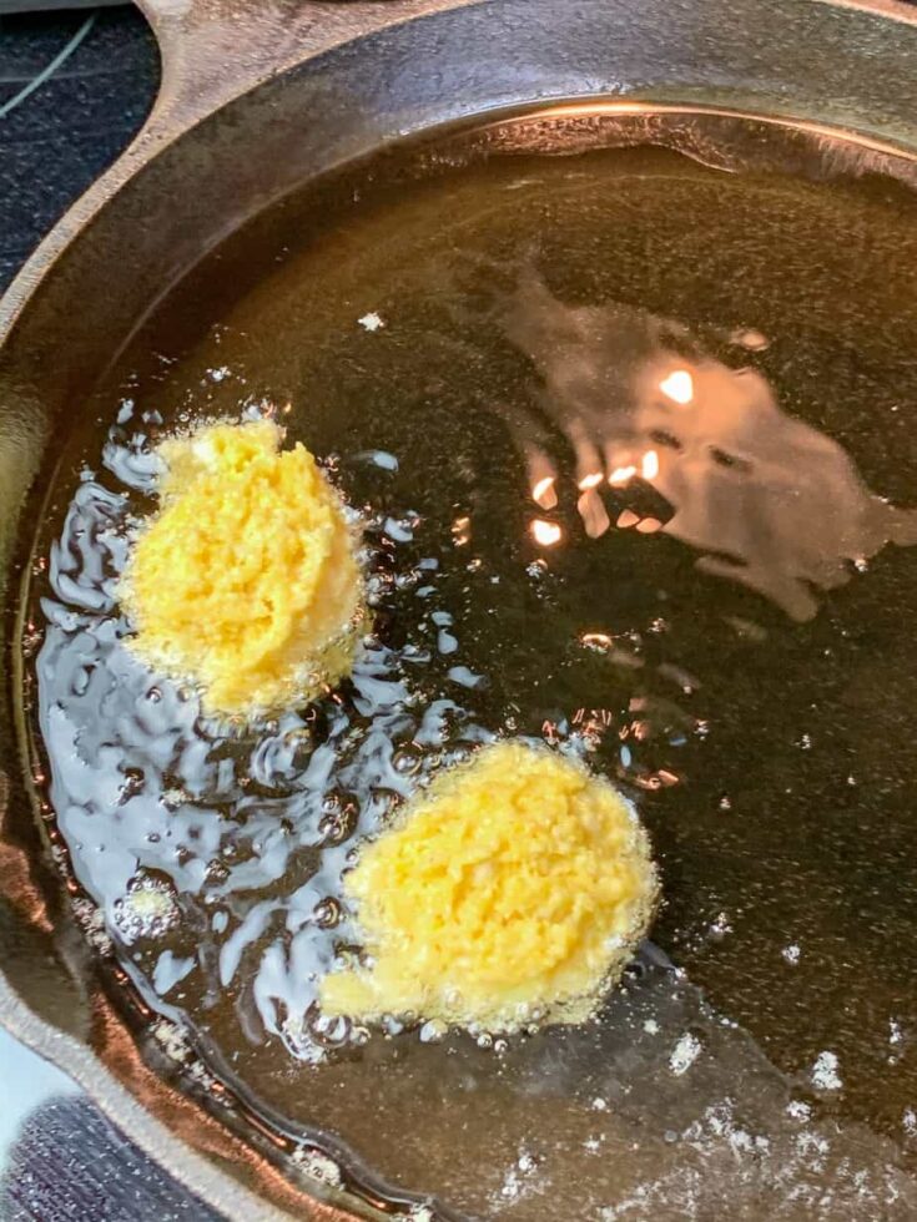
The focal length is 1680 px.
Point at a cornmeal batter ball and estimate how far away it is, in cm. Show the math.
Position in the image: (499, 897)
Edges: (322, 1006), (634, 814)
Size in pixels = sqrt((634 - 322)^2 + (1006 - 814)^2) = 366 px
True size: about 6.5 cm
Distance = focal length * true size / size in pixels = 1680 * 6.5 / 366 = 29.8 cm
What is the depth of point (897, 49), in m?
0.370
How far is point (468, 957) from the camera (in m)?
0.292
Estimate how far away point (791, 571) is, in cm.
33.4
